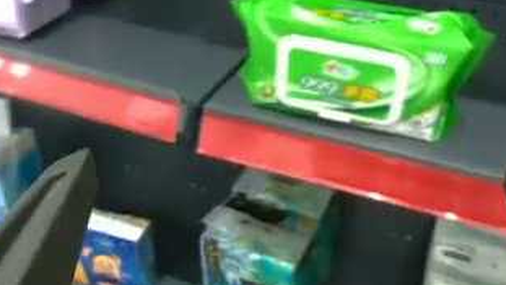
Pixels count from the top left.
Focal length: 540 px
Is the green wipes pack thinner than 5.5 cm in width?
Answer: No.
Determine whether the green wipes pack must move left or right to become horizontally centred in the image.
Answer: Left.
